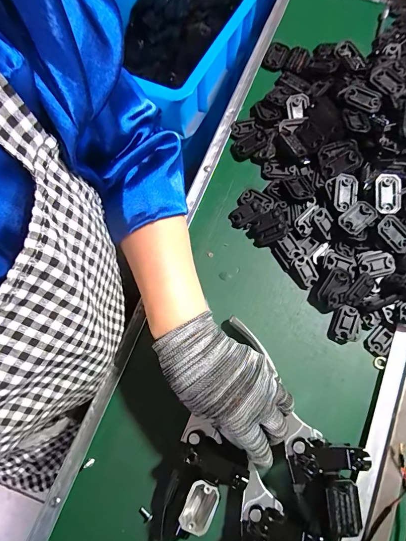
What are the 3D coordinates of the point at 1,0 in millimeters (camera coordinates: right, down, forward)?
(-90, -119, 157)

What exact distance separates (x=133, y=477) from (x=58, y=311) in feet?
0.64

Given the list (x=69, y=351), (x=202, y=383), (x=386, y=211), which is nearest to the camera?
(x=69, y=351)

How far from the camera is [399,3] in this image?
0.48 metres

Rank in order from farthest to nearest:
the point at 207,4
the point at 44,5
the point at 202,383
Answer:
1. the point at 207,4
2. the point at 202,383
3. the point at 44,5

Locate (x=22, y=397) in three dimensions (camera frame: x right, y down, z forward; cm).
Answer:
(-12.4, 8.8, 21.1)

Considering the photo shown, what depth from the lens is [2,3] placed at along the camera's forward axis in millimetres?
158

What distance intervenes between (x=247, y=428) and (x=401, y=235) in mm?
262

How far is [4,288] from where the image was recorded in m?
0.17

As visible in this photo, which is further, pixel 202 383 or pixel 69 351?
pixel 202 383

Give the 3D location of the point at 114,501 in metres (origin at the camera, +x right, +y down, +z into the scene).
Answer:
(-0.084, 0.221, 0.279)

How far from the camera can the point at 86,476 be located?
285 millimetres

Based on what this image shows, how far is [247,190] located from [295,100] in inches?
5.18

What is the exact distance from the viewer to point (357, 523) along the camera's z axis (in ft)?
0.76

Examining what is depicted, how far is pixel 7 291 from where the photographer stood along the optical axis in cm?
17.5

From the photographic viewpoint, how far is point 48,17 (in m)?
0.17

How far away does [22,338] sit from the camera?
7.51 inches

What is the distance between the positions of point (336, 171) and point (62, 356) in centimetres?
33.4

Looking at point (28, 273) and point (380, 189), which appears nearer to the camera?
point (28, 273)

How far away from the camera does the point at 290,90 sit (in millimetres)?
428

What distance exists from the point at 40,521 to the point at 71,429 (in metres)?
0.10

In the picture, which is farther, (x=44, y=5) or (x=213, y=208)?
(x=213, y=208)

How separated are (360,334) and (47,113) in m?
0.33
